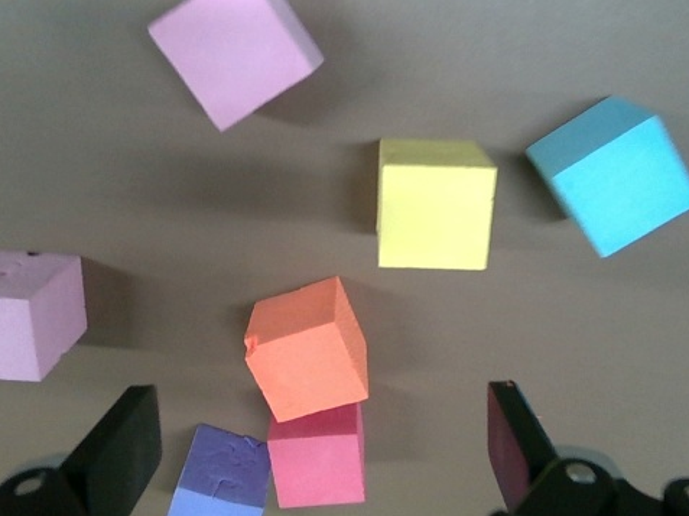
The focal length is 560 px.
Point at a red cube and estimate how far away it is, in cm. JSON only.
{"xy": [315, 456], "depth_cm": 36.3}
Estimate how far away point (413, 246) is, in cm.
30.8
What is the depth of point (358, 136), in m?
0.353
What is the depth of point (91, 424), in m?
0.432
